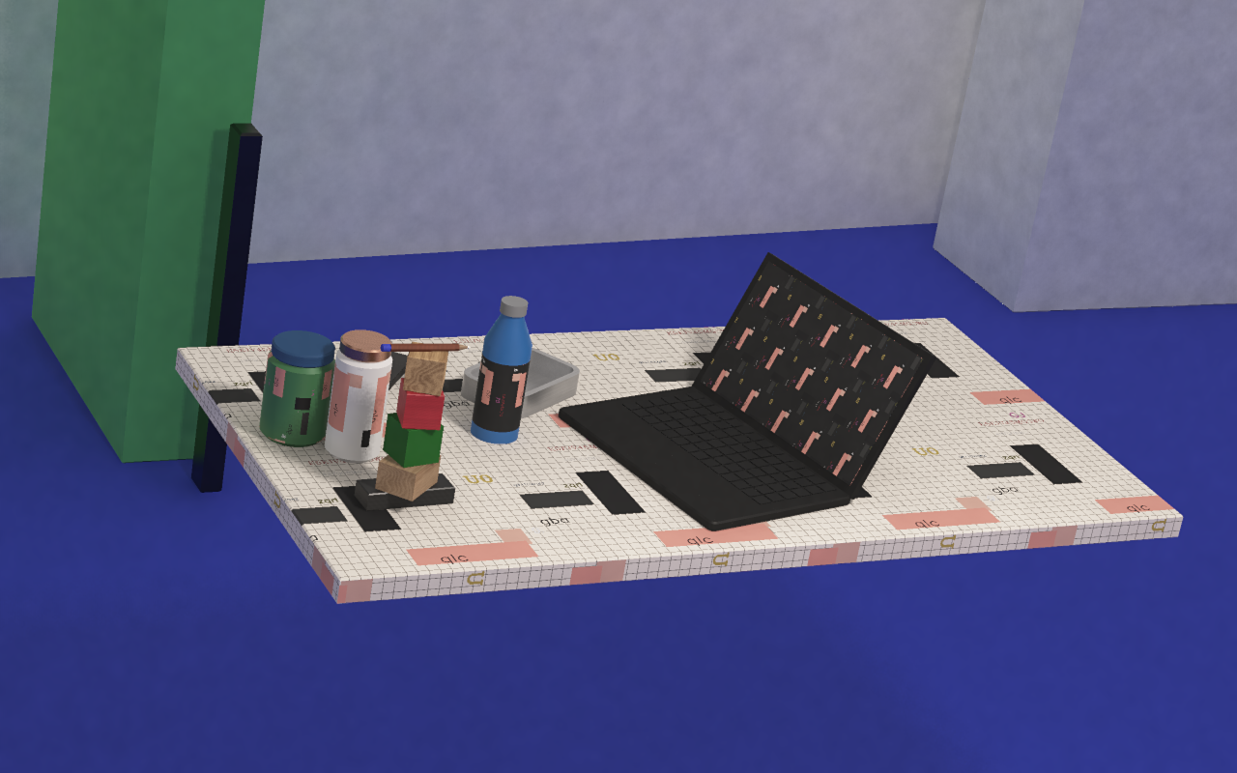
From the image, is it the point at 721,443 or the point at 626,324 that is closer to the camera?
the point at 721,443

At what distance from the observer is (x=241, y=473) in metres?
5.172

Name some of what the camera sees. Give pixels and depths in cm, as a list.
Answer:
- block (405, 478): 320.7 cm
- bottle (503, 375): 338.5 cm

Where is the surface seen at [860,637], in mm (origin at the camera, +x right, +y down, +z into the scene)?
(398, 412, 4988)

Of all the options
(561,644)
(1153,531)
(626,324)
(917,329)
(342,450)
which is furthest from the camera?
(626,324)

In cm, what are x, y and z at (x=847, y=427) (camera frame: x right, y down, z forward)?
(25.9, 4.7, 344.4)

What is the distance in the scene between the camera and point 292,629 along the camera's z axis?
15.478 feet

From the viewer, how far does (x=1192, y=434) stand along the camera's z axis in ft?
19.591

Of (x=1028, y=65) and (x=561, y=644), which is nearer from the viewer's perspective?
(x=561, y=644)

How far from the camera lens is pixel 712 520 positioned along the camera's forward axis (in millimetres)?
3303

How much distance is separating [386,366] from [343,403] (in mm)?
62

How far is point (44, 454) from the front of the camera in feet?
16.807

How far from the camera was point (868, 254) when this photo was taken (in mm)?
6589

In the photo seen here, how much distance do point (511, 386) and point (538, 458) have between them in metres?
0.087

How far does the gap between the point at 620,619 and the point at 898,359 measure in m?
1.576

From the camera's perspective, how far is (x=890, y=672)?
4.893m

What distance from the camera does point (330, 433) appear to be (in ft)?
10.871

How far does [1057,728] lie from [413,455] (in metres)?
1.907
